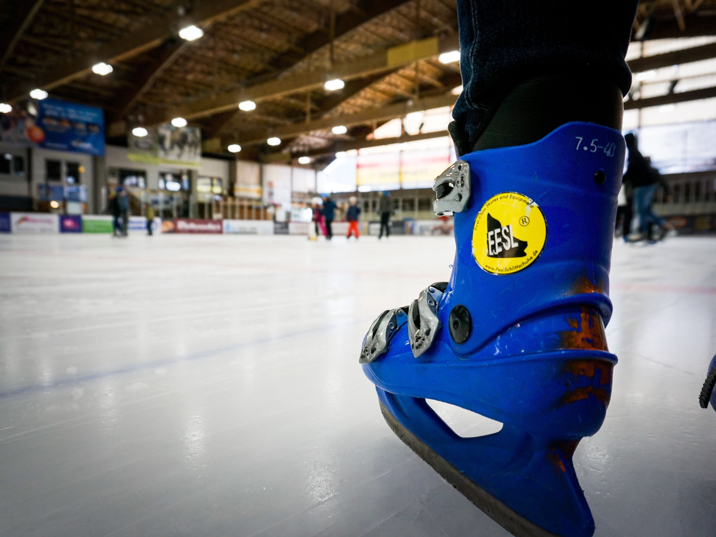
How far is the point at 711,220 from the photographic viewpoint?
15102mm

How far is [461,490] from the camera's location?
43cm

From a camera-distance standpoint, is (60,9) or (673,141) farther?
(673,141)

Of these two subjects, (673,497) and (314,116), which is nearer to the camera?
(673,497)

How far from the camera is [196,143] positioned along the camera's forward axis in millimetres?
15825

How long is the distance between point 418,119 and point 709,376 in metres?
20.5

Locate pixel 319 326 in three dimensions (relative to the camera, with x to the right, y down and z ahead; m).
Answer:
(-0.11, 0.16, 1.18)

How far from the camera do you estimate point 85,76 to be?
12392 mm

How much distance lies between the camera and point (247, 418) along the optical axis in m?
0.59

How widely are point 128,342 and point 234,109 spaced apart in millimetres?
16433

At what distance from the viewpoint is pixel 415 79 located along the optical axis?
16.1 metres

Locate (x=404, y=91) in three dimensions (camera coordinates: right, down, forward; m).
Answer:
(1.78, -6.87, 16.53)

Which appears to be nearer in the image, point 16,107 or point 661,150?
point 16,107

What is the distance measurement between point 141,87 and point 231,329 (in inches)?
543

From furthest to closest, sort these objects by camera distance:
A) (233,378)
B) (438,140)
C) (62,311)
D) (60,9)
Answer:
1. (438,140)
2. (60,9)
3. (62,311)
4. (233,378)

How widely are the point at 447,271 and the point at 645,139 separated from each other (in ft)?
61.9

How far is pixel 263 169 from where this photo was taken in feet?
69.9

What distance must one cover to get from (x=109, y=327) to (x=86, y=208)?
1676cm

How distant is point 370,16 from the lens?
9615mm

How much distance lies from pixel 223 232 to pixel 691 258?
48.8 feet

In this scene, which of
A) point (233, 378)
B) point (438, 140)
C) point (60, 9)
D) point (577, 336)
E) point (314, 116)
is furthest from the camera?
point (438, 140)

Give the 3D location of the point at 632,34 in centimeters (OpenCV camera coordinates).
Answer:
(839, -715, 1315)

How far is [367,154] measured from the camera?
74.8 feet
